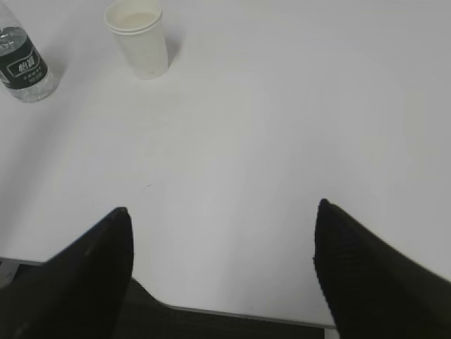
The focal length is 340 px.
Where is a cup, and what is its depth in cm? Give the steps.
Position in the image: (134, 20)
Edges: (117, 41), (164, 36)
Apparent span = sqrt((164 - 117)^2 + (41 - 36)^2) = 47 px
Actual span: about 5.2 cm
Depth = focal length * actual span / apparent span = 340 * 5.2 / 47 = 37.6 cm
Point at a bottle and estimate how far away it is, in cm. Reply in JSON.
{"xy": [27, 77], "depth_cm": 40.0}
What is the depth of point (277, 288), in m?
0.308
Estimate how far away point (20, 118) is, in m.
0.418
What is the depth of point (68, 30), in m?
0.496
